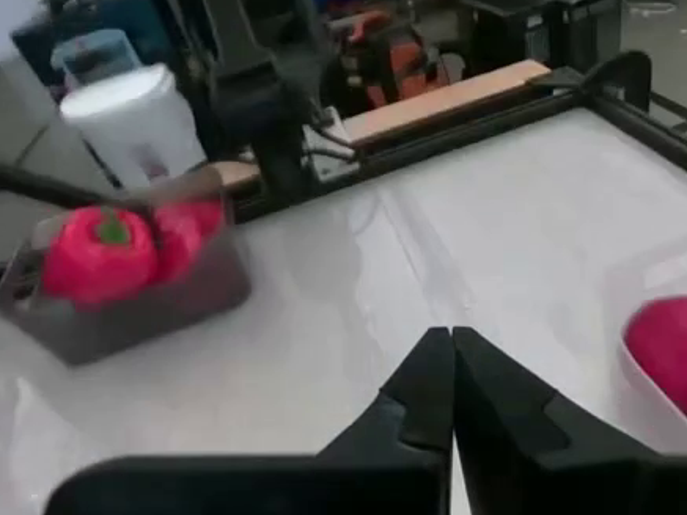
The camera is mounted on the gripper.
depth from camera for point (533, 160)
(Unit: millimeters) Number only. 530
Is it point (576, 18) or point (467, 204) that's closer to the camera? point (467, 204)
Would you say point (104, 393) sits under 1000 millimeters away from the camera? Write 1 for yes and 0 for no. 1
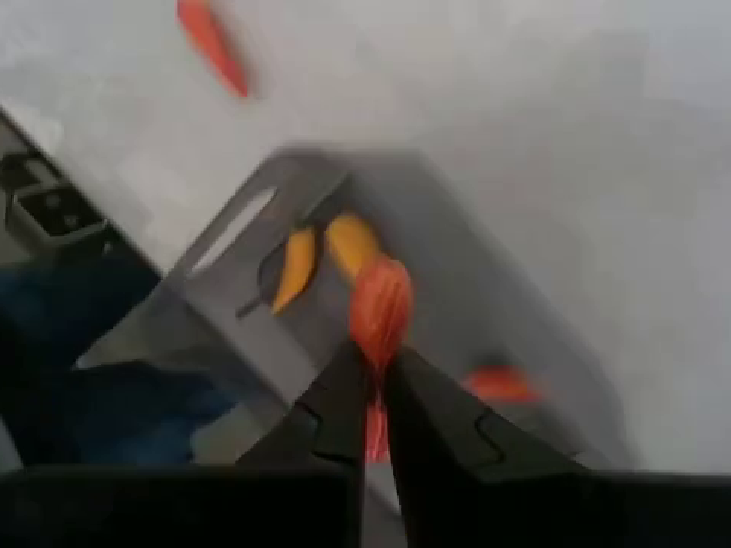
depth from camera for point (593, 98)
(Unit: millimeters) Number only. 194
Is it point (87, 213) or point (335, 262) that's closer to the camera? point (335, 262)
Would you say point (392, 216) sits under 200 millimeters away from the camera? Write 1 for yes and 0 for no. 0
